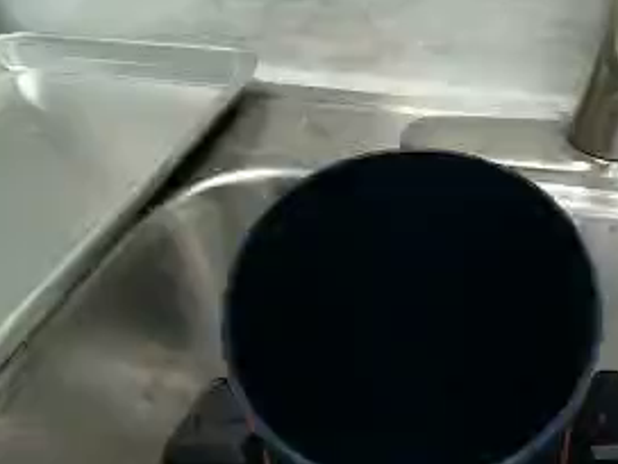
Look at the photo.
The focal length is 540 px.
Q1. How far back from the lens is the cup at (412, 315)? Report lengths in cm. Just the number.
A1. 17.0

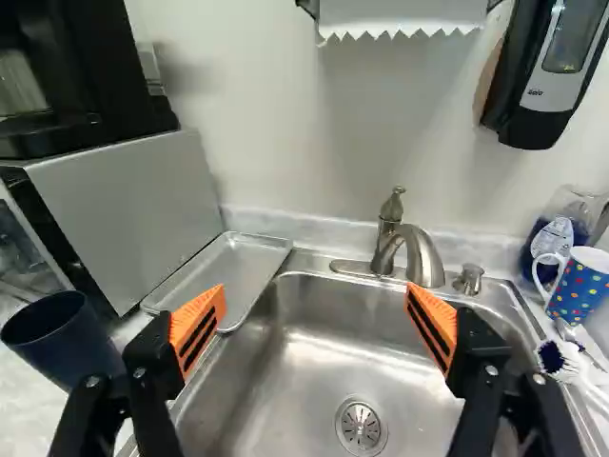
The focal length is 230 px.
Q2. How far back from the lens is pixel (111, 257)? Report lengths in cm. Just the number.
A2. 40.3

